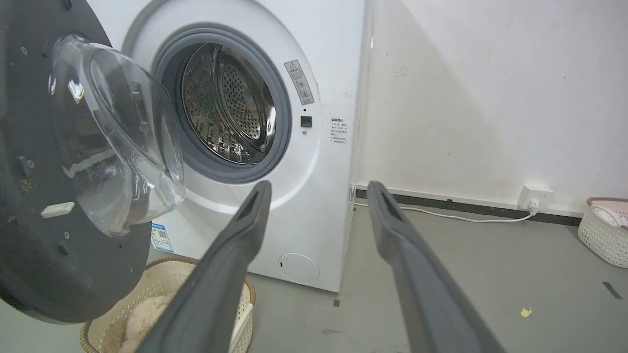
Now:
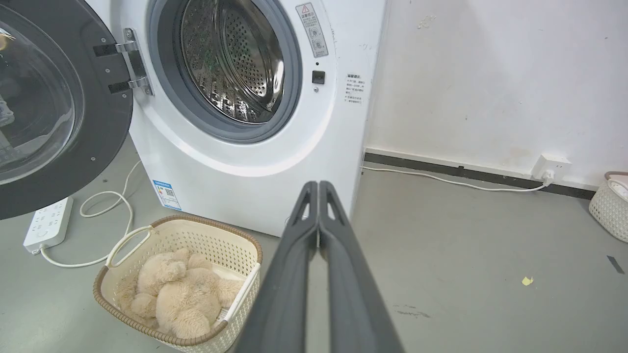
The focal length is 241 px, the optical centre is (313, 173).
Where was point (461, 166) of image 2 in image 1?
[449, 200]
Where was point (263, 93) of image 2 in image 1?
[257, 136]
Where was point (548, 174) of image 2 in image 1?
[533, 203]
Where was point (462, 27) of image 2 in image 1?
[435, 74]
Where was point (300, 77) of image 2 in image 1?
[290, 121]
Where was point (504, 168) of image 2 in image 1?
[491, 199]
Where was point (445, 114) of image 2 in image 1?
[429, 150]
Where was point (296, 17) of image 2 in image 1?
[284, 71]
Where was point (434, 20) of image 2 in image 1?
[410, 69]
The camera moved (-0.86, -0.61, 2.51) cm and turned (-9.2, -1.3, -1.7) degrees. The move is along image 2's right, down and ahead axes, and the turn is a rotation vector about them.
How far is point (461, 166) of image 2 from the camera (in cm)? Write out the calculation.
Same point in image 1: (449, 200)
Lens distortion: small
Without the rotation = (449, 200) rotated by (9.2, 1.3, 1.7) degrees = (455, 165)
Shift in x = 455 − 461 = -6 px, too small to triangulate
Depth ≈ 96.4 cm
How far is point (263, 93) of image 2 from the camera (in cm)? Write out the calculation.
Same point in image 1: (257, 136)
Lens distortion: small
Without the rotation = (257, 136) rotated by (9.2, 1.3, 1.7) degrees = (262, 94)
Shift in x = 262 − 263 = -1 px, too small to triangulate
Depth ≈ 86.5 cm
